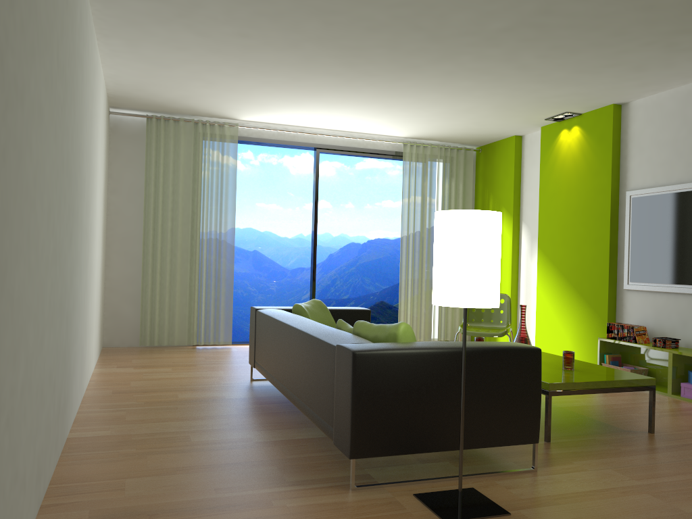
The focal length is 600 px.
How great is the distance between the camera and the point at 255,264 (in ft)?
44.0

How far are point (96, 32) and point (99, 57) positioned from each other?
1.56 feet

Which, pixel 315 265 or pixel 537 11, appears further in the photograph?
pixel 315 265

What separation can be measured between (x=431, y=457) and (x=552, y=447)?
760 millimetres

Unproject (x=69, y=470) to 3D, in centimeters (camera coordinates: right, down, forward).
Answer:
(-130, 99, 282)

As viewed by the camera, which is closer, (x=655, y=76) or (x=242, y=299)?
(x=655, y=76)

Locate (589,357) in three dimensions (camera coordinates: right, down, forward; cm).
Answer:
(245, 98, 602)

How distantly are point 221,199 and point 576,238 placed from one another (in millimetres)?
3928

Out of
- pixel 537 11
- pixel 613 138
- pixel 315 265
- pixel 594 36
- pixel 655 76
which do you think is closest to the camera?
pixel 537 11

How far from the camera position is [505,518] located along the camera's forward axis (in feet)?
7.94

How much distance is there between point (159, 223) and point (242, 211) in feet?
21.9

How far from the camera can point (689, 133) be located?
5117 mm

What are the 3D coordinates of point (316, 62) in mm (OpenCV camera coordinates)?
(-239, -1601, 4871)

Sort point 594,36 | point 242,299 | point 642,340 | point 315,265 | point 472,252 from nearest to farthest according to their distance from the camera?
point 472,252
point 594,36
point 642,340
point 315,265
point 242,299

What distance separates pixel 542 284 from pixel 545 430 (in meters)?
3.46

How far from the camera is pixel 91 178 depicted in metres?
4.43

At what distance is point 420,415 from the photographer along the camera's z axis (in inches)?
108

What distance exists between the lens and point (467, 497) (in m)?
2.61

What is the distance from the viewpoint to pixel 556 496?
105 inches

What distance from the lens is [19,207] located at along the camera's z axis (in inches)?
71.2

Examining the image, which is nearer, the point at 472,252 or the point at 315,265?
the point at 472,252

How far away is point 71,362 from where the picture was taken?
3414 millimetres

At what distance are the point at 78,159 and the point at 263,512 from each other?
2245 mm
